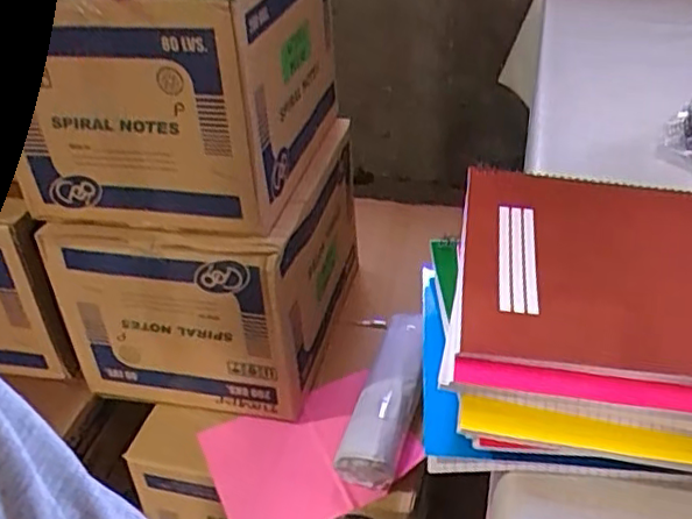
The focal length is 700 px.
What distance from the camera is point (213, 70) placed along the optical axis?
75.2cm

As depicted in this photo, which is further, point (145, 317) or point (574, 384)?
point (145, 317)

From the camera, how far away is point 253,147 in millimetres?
822

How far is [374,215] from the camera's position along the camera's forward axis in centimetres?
138.4

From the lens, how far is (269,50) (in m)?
0.83

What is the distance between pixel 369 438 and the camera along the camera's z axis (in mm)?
912

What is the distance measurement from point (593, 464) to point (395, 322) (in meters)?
0.64

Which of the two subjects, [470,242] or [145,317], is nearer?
[470,242]

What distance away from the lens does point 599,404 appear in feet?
1.40

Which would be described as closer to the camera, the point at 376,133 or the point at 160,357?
the point at 160,357

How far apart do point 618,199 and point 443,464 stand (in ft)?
0.97

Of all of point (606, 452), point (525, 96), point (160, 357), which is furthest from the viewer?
point (525, 96)

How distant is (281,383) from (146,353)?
7.67 inches

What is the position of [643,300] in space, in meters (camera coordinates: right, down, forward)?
(0.269, 0.037, 0.634)

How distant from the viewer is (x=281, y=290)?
87.6 centimetres

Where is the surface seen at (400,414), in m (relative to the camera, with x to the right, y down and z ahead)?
(0.072, 0.205, 0.926)

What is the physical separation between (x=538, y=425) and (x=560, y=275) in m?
0.27

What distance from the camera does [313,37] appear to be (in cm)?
101.3

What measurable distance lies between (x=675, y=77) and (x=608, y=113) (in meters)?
0.11

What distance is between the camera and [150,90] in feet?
2.56

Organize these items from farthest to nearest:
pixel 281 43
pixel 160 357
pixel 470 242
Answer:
pixel 160 357, pixel 281 43, pixel 470 242

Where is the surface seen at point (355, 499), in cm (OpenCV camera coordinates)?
(1.3, 31.3, 91.1)

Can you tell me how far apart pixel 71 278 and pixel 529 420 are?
0.69m
